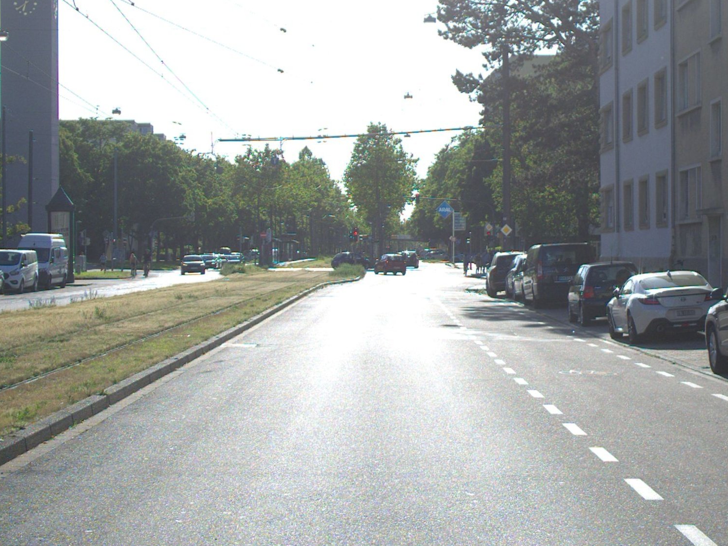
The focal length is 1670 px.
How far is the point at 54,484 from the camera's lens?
12049mm

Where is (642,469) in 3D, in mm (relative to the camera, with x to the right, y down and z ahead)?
(2169, 1519, 13000)

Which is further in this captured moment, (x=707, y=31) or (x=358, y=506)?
(x=707, y=31)

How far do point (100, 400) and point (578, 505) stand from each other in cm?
722

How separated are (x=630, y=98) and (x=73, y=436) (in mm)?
50264

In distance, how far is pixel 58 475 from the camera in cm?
1254

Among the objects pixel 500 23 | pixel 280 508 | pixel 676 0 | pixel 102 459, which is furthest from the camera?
pixel 500 23

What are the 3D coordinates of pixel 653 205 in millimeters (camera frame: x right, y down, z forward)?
(9892, -2304, 56981)

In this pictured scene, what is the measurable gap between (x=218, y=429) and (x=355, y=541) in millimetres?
6452

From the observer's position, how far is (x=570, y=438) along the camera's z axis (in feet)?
50.1

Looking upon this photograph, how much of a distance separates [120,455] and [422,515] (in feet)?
13.3

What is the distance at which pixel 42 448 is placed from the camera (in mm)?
13199

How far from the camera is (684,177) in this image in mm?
50840

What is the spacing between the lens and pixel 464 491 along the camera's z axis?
1169 cm

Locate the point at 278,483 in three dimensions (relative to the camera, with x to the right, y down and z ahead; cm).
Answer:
(-61, 150, 1205)

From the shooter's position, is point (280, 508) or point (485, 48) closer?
point (280, 508)

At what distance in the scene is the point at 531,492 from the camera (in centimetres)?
1163

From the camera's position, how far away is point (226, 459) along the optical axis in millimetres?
13510

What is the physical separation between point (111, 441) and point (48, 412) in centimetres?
147

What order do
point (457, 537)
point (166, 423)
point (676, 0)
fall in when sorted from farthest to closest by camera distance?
point (676, 0) → point (166, 423) → point (457, 537)

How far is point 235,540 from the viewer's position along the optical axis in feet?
31.8

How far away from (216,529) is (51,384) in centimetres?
965

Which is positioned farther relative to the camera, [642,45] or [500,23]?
[500,23]
